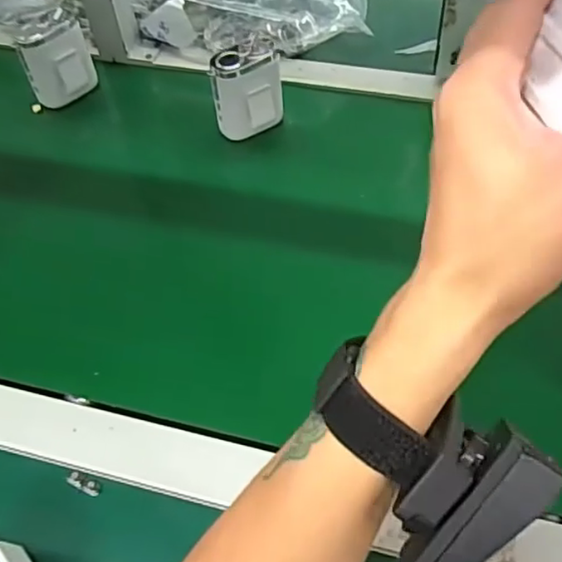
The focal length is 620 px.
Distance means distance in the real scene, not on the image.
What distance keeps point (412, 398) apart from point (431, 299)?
0.122ft

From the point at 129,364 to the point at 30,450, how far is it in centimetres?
31.2

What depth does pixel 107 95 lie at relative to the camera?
722 millimetres

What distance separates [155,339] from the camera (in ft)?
2.48

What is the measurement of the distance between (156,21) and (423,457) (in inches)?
24.32

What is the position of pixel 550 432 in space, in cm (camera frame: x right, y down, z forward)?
(19.9, 11.1, 45.8)

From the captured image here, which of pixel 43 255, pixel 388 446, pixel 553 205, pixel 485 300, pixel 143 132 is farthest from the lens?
pixel 143 132

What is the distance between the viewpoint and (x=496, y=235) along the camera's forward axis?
0.680 ft

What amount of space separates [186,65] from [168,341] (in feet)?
1.09

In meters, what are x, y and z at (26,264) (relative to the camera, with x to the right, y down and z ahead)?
(-0.241, -0.017, 0.604)

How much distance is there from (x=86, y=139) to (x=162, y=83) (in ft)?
0.45

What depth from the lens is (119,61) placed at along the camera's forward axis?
0.72 metres

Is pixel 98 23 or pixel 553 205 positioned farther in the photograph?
pixel 98 23

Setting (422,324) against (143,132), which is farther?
(143,132)

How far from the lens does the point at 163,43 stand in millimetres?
713

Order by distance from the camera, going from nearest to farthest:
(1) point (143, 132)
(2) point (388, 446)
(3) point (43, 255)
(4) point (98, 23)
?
(2) point (388, 446)
(3) point (43, 255)
(4) point (98, 23)
(1) point (143, 132)

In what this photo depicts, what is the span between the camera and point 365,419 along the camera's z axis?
238 millimetres

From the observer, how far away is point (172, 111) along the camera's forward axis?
31.65 inches

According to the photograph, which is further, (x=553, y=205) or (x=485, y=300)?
(x=485, y=300)

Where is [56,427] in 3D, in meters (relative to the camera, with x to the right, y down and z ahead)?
(-0.150, 0.098, 0.433)

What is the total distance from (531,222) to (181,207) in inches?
24.03

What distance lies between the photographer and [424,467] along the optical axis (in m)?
0.23

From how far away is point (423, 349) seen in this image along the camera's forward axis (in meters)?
0.23
